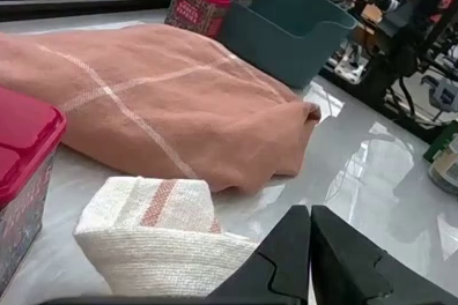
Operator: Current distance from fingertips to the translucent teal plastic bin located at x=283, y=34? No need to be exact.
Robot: 16 in.
